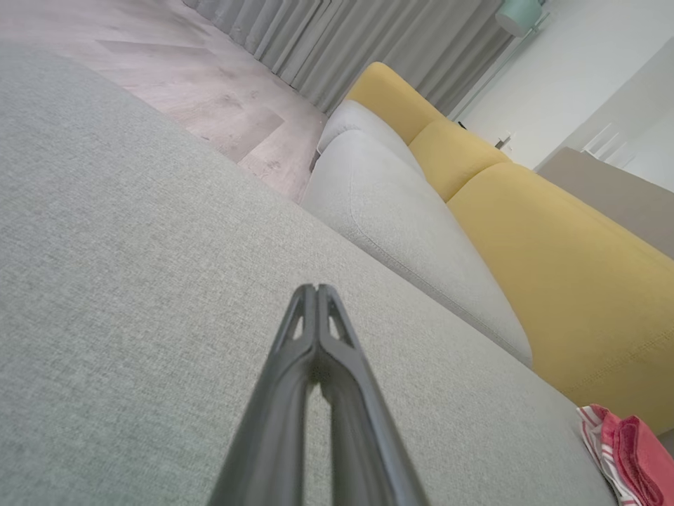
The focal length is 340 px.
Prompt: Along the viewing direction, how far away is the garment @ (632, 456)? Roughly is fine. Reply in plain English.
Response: The garment @ (632, 456) sits 38 centimetres from the camera.

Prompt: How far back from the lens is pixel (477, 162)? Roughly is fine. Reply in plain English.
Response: From the viewpoint of this photo, pixel (477, 162) is 168 centimetres away.

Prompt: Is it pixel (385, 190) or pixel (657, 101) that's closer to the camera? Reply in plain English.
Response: Of the two, pixel (385, 190) and pixel (657, 101), the one nearest the camera is pixel (385, 190).

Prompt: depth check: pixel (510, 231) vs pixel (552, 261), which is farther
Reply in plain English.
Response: As for pixel (510, 231) and pixel (552, 261), the farther away is pixel (510, 231).

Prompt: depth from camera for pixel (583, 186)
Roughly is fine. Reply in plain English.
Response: Pixel (583, 186) appears at a camera distance of 148 centimetres.

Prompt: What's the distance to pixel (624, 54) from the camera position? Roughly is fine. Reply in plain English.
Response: The camera is separated from pixel (624, 54) by 174 centimetres.

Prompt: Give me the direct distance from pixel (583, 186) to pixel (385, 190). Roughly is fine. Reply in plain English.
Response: The distance from pixel (583, 186) to pixel (385, 190) is 112 centimetres.

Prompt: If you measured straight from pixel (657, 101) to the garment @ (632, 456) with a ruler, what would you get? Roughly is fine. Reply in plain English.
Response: The real-world distance between pixel (657, 101) and the garment @ (632, 456) is approximately 194 centimetres.

